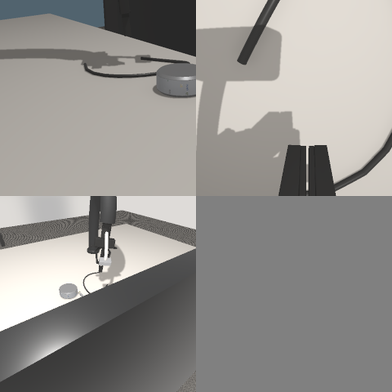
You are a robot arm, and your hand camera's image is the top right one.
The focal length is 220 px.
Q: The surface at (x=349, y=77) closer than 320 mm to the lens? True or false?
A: True
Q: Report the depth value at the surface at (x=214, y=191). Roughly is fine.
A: About 186 mm
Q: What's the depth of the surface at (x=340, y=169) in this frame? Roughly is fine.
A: About 182 mm
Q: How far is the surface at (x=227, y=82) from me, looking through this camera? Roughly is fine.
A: About 146 mm
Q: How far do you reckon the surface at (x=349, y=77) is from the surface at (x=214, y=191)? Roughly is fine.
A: About 158 mm
